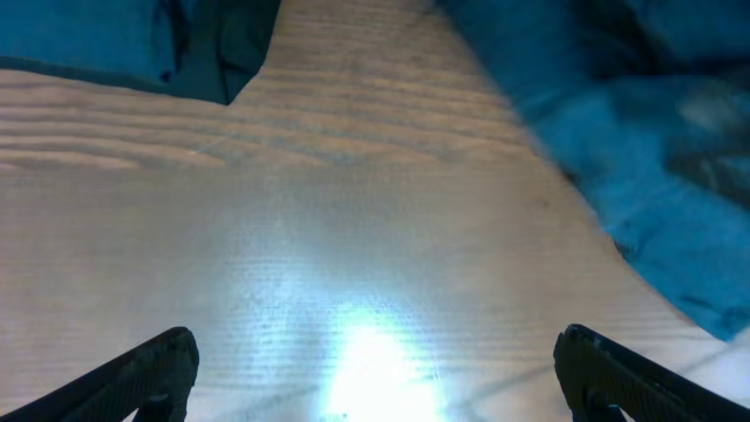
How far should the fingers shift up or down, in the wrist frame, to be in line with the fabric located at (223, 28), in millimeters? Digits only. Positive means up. 71
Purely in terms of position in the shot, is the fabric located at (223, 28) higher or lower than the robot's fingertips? higher
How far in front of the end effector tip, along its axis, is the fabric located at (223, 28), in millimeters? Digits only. 195
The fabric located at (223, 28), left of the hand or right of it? left
